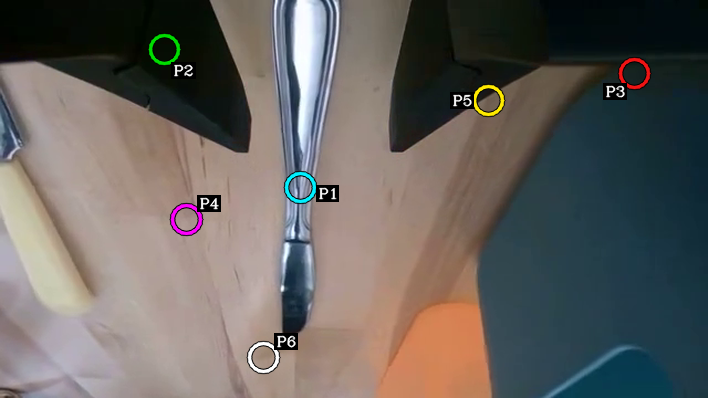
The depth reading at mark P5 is 13 centimetres.
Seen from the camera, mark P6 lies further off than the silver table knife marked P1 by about 12 centimetres.
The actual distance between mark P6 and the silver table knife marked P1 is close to 18 centimetres.
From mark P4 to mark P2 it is 12 centimetres.
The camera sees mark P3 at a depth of 10 centimetres.
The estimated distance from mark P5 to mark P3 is 4 centimetres.
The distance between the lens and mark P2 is 7 centimetres.
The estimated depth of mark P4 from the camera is 17 centimetres.
